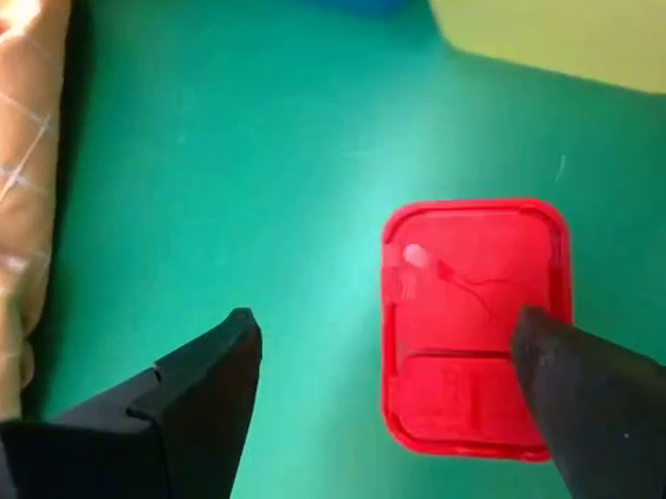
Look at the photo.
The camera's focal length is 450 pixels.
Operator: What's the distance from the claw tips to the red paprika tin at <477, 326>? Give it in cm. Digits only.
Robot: 2.3
